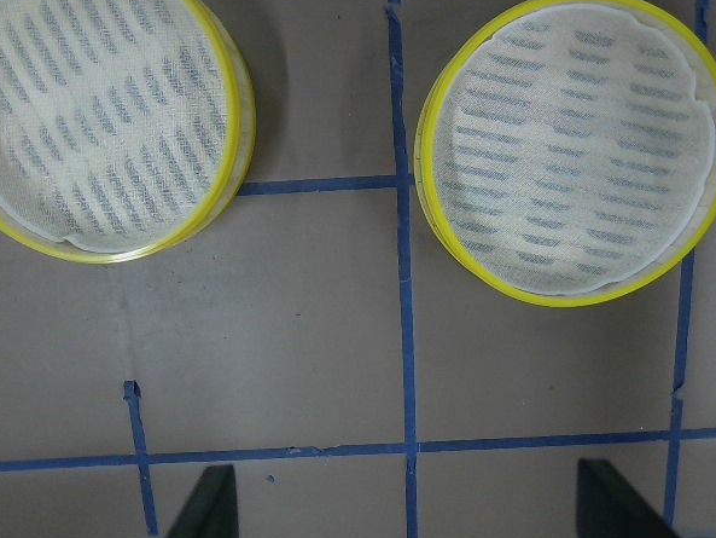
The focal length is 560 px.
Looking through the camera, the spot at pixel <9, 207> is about 43.2 cm away.
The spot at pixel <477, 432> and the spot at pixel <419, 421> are 5.3 cm apart.
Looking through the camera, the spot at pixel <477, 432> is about 50.6 cm away.
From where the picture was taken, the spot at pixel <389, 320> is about 48.7 cm away.
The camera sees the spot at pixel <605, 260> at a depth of 44.6 cm.
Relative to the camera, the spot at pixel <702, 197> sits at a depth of 41.7 cm.
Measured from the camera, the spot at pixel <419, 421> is 50.4 cm away.
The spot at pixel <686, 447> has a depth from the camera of 50.6 cm.
